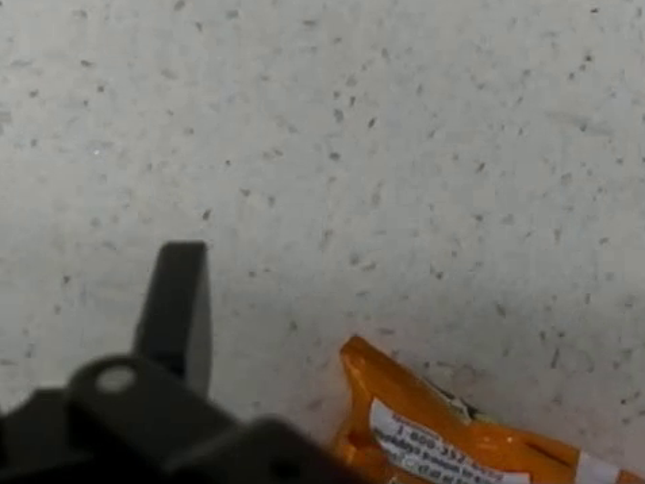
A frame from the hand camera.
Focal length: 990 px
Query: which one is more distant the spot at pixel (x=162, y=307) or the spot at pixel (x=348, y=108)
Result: The spot at pixel (x=348, y=108) sits farther back.
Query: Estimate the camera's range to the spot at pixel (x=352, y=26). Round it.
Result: It's about 23 centimeters away.
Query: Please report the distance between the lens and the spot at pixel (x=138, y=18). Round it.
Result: Somewhere near 23 centimeters.
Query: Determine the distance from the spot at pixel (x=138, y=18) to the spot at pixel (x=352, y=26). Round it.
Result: Looks like 5 centimeters.
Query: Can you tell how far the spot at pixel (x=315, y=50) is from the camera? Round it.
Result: Maybe 23 centimeters.
